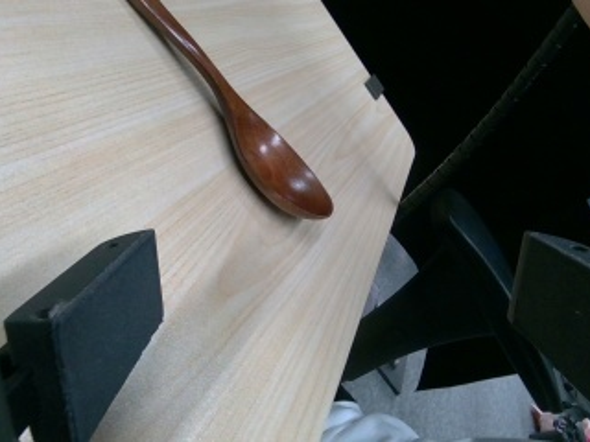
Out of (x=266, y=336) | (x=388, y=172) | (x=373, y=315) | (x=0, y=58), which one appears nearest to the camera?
(x=0, y=58)

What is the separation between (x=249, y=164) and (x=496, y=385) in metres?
2.329

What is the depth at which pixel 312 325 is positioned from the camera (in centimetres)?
18.0

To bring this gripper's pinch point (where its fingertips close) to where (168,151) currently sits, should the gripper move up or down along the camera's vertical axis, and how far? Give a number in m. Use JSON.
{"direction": "up", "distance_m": 0.035}

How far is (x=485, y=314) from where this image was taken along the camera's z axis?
361 millimetres

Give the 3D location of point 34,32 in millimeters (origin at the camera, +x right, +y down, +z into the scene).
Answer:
(-90, -65, 138)

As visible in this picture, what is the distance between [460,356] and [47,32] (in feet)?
4.217

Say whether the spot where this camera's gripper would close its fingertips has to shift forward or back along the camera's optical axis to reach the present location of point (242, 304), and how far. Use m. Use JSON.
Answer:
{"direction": "forward", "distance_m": 0.042}

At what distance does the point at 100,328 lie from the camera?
70mm

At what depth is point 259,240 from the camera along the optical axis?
7.04 inches

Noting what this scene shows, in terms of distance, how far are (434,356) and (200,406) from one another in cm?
127.5

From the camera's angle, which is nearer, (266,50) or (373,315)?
(266,50)

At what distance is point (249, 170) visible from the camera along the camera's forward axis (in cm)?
18.5

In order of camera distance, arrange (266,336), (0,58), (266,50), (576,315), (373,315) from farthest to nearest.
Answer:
(373,315) → (266,50) → (266,336) → (0,58) → (576,315)

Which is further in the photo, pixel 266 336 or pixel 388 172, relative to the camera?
pixel 388 172

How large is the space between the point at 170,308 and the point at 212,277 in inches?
0.90

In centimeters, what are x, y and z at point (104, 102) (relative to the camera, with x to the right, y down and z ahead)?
(-7.0, -4.4, 14.8)

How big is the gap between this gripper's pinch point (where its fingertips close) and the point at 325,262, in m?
0.098

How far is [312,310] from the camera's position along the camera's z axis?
0.185 m

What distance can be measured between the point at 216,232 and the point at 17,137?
0.239ft

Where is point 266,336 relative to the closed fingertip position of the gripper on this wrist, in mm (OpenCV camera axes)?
(-22, 38, 44)

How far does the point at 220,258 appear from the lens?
15.7cm

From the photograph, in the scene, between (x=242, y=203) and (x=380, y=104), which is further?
(x=380, y=104)

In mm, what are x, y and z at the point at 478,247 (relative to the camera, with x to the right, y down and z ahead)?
(162, 24, 351)

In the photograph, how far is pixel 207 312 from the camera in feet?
0.464

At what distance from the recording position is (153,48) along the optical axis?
0.596ft
